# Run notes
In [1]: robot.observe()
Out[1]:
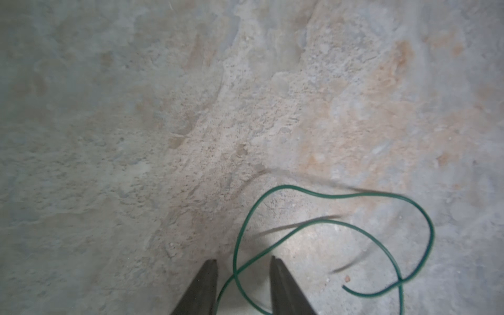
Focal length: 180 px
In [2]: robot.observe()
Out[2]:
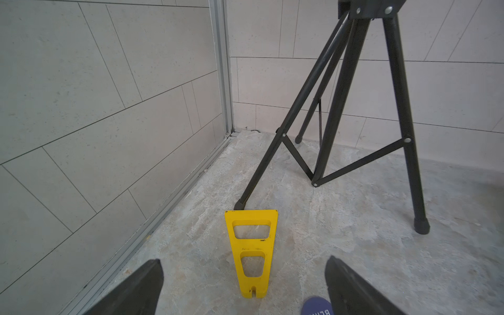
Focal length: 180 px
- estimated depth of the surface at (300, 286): 24 centimeters.
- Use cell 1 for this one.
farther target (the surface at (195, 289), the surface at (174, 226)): The surface at (174, 226).
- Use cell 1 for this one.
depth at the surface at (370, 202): 10 centimeters.
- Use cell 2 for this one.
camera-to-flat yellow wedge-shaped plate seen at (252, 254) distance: 26 centimeters.
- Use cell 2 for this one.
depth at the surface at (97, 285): 25 centimeters.
